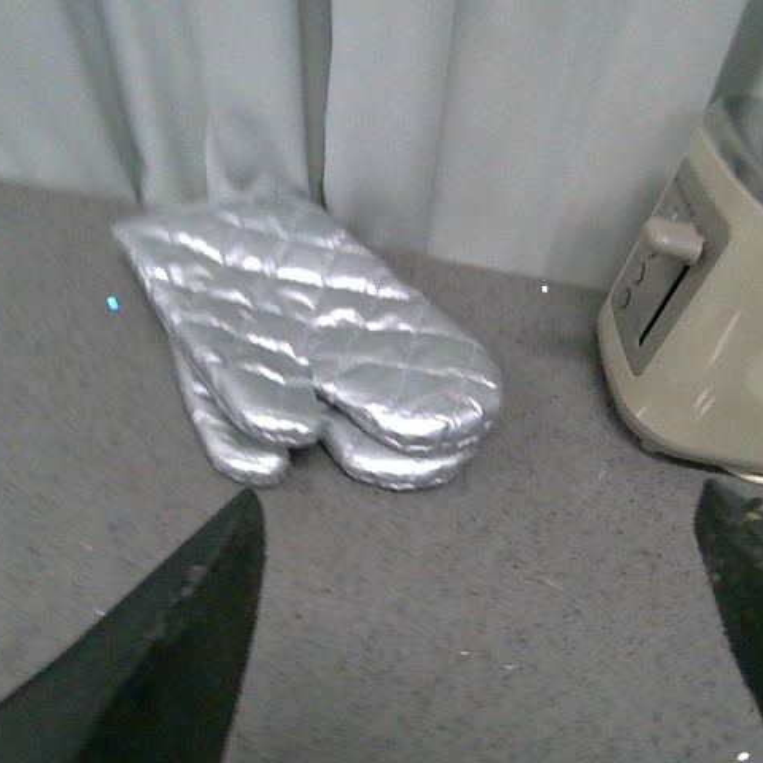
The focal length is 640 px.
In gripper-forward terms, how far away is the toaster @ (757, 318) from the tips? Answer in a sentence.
I'd say 21.6 centimetres.
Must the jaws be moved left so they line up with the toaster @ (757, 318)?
no
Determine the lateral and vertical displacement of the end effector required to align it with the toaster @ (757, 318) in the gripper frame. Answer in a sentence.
Move 16.7 centimetres to the right and 6.1 centimetres down.
